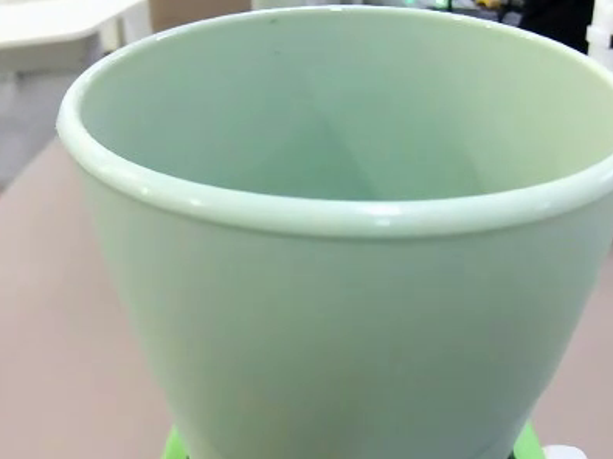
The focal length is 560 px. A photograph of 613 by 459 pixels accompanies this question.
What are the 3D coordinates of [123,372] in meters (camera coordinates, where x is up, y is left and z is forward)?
(-0.068, 0.086, 0.252)

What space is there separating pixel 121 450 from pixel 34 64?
1086mm

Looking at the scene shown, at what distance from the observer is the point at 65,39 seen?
3.325ft

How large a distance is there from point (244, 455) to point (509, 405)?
3.8cm

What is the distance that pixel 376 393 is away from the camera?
0.061m

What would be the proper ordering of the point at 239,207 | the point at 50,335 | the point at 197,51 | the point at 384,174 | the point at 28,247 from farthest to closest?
the point at 28,247 > the point at 50,335 > the point at 384,174 > the point at 197,51 > the point at 239,207

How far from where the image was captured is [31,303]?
0.294 m

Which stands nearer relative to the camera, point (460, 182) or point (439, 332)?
point (439, 332)

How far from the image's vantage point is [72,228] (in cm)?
36.2

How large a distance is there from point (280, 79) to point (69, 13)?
134.6 cm

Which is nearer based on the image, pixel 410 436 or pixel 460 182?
pixel 410 436

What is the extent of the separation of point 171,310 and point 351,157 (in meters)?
0.070

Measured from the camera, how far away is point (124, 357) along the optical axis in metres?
0.261

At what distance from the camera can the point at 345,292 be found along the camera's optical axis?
5.2 centimetres

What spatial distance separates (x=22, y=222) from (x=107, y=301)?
123 millimetres

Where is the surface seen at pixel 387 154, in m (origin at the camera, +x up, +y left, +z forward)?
(0.016, -0.017, 0.121)

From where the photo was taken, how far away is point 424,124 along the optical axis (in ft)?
0.377

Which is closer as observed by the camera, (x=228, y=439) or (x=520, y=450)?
(x=228, y=439)

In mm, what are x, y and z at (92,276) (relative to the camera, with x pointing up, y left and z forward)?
(-28, 126, 317)

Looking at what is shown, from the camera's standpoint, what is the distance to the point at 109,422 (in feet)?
0.742

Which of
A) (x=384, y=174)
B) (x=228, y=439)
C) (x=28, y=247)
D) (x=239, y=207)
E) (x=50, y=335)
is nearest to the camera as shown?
(x=239, y=207)

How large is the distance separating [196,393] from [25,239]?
0.329m

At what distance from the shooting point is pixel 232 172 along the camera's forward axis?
0.376ft
